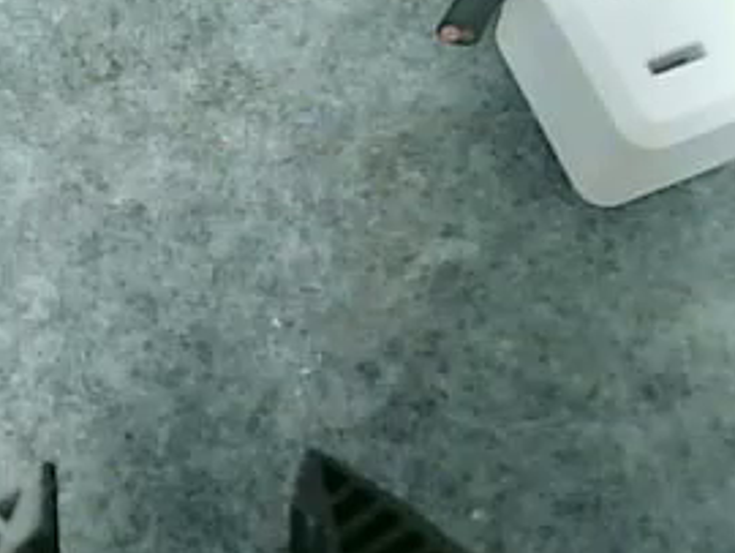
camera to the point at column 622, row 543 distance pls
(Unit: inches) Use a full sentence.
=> The depth of the point at column 622, row 543 is 6.0 inches.
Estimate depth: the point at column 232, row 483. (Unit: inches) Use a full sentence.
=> Relative to the camera, the point at column 232, row 483 sits at a depth of 6.1 inches.
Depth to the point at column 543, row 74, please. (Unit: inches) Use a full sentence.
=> The point at column 543, row 74 sits 6.1 inches from the camera.
